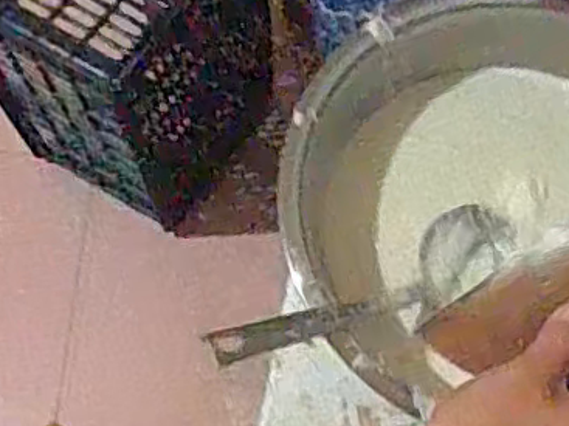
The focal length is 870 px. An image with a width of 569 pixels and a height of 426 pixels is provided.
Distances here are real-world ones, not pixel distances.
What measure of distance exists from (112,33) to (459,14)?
1.345 ft

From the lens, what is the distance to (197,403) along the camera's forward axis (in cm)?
125.3

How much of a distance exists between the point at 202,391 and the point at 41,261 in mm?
305

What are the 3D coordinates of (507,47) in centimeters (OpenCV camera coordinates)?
(19.6, -14.6, 75.9)

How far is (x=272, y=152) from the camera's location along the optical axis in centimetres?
123.2

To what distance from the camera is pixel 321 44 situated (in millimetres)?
1127

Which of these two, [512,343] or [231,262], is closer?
[512,343]

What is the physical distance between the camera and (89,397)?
1.26 metres

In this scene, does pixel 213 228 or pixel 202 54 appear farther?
pixel 213 228

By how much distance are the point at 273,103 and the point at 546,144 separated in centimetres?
46.8

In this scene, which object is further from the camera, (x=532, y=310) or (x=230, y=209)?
(x=230, y=209)

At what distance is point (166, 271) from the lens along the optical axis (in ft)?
4.27

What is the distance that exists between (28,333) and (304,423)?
2.173 feet

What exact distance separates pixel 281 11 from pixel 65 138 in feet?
1.11

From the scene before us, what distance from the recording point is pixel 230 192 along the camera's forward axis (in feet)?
4.16

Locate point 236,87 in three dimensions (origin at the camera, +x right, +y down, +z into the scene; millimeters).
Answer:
(-63, -165, 1152)

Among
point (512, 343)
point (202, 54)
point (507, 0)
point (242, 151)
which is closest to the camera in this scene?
point (512, 343)

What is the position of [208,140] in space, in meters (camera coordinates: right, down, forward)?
(-0.104, -0.100, 1.197)

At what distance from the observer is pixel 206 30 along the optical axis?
107.4cm

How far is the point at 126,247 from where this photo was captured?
4.260 ft

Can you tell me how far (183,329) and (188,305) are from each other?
0.04 m

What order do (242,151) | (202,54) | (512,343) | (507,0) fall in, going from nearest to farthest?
(512,343) → (507,0) → (202,54) → (242,151)

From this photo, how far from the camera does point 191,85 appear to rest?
44.20 inches
